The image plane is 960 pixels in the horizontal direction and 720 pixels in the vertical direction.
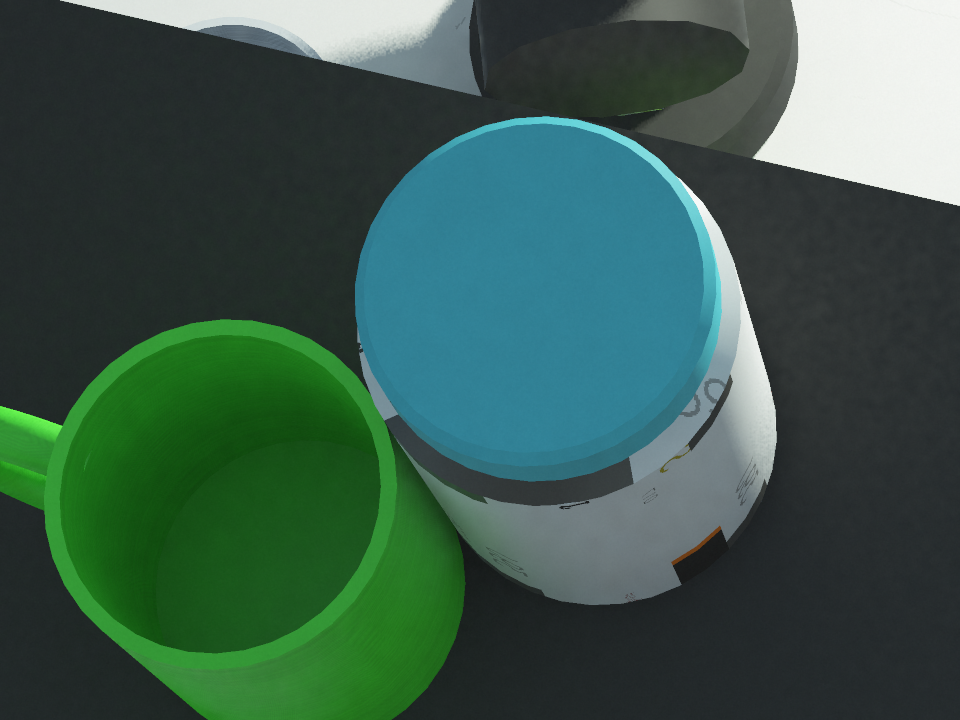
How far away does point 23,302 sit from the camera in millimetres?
834

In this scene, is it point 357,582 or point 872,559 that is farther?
point 872,559

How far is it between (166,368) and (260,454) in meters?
0.069

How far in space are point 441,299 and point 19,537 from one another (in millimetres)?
155

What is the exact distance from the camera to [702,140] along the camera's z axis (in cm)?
143.1

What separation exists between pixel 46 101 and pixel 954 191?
65.9cm

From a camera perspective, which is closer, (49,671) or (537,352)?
(537,352)

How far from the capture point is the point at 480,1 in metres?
1.347

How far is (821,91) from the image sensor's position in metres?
1.466

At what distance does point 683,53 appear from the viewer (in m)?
1.341

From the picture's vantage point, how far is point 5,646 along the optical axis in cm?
81.4

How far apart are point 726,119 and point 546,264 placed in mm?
737

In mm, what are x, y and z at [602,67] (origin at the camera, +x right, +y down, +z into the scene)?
(42, -100, 1346)

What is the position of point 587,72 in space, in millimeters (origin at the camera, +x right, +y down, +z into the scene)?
(37, -98, 1349)

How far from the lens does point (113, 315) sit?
83.0 cm

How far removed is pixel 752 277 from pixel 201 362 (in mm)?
126

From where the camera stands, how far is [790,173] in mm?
817

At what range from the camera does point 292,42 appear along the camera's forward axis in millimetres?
1392

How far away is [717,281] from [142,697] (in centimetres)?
17.4

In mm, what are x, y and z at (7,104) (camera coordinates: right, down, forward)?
(-101, -55, 847)

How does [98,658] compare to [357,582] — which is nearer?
[357,582]
